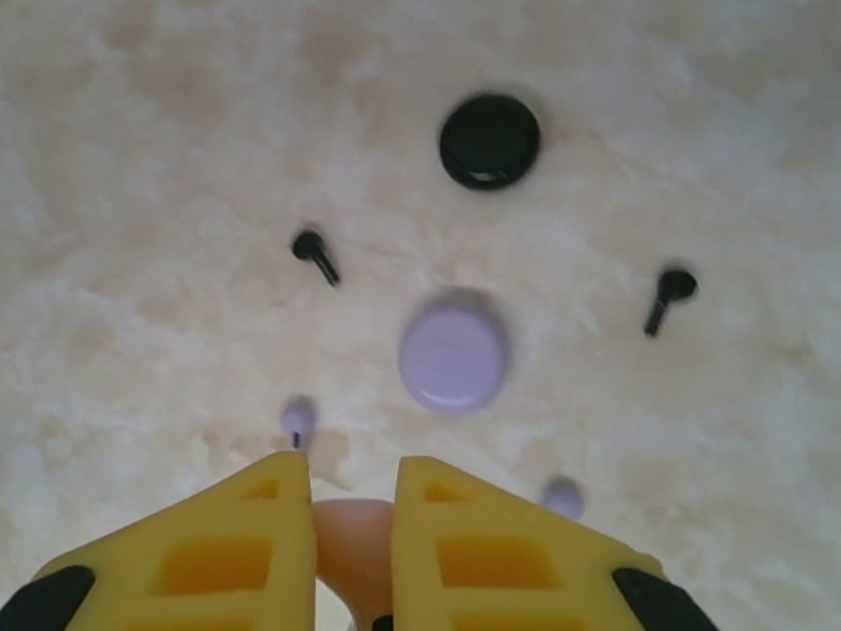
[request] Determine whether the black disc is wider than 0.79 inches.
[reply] yes
